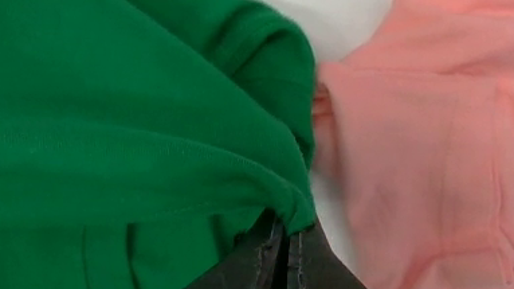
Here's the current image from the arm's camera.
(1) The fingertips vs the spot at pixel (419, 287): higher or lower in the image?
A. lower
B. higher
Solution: B
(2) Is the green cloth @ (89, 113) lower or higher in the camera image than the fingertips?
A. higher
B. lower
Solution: A
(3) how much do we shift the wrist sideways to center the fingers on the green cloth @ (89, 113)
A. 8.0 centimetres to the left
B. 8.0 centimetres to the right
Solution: A
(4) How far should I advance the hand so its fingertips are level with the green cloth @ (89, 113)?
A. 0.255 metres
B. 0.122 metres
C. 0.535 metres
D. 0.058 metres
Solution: D
